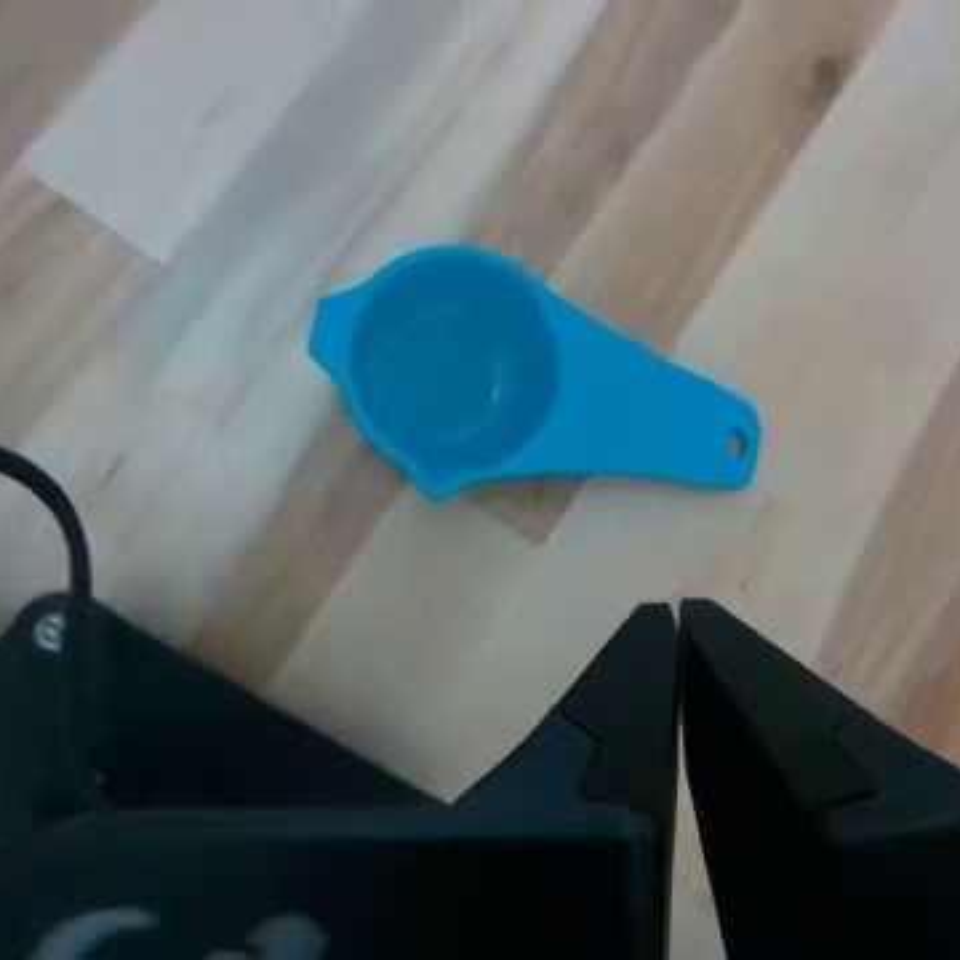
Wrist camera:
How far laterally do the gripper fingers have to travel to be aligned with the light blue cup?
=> 3.8 cm to the left
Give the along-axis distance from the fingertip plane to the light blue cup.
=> ~14.9 cm
